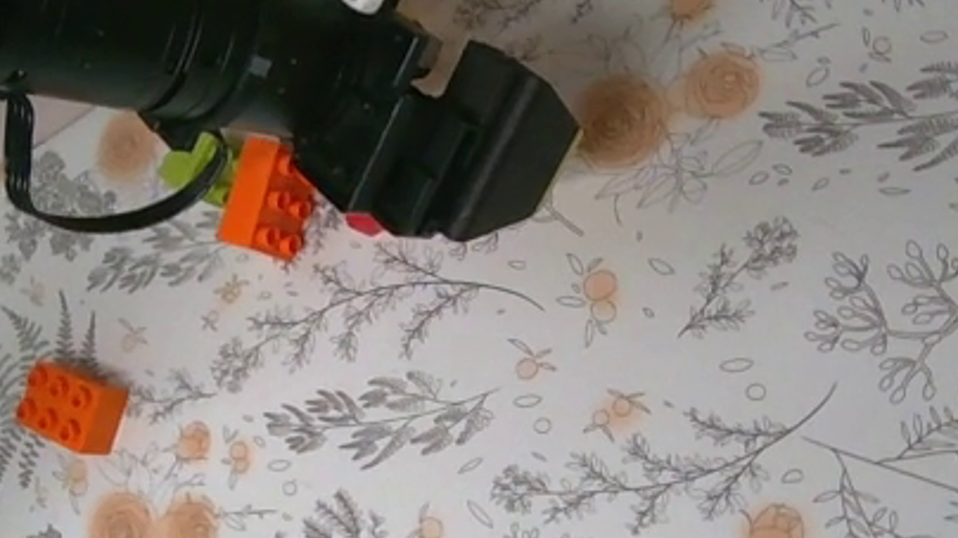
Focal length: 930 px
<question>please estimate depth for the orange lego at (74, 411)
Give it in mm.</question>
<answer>About 430 mm</answer>
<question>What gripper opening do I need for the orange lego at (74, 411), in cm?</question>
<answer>About 3.1 cm</answer>
